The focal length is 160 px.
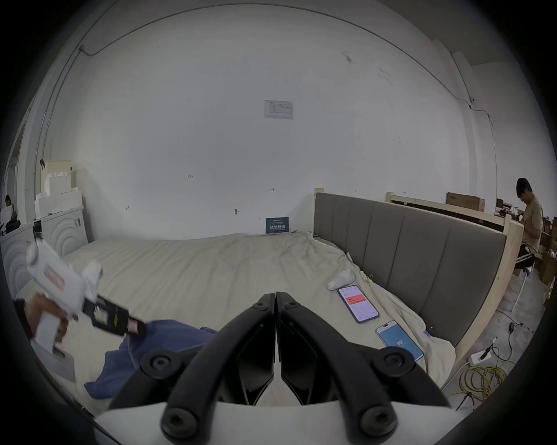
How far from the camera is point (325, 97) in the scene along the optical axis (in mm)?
1103

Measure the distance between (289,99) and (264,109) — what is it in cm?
22.9

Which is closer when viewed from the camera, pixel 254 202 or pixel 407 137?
pixel 254 202

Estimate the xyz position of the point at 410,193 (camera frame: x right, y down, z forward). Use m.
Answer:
(1.503, -0.332, 1.472)

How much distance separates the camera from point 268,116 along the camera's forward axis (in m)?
1.076

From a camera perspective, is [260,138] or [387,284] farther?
[260,138]

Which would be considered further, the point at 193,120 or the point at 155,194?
the point at 155,194

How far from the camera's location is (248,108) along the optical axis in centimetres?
103.4

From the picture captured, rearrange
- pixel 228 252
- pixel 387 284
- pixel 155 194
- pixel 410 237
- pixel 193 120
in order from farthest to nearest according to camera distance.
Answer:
pixel 155 194
pixel 193 120
pixel 228 252
pixel 387 284
pixel 410 237

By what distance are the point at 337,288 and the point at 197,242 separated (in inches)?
35.80

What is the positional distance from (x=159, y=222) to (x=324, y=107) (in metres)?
1.636

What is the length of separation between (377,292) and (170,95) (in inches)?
70.51

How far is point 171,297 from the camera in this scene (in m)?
0.462

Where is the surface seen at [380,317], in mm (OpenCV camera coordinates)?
(300, 279, 373)

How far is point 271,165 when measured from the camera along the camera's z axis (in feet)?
3.841

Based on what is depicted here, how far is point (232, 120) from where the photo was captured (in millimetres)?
1036

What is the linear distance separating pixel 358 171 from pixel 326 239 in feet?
2.518

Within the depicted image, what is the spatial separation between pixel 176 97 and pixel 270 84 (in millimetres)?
761

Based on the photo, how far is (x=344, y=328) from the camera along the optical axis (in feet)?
1.195

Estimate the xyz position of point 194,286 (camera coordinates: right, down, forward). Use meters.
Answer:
(-0.320, 0.241, 0.546)

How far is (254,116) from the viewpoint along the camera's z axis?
1.059 meters

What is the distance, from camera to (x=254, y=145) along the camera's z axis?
1114 mm

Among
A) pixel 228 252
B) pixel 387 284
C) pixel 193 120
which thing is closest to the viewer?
pixel 387 284
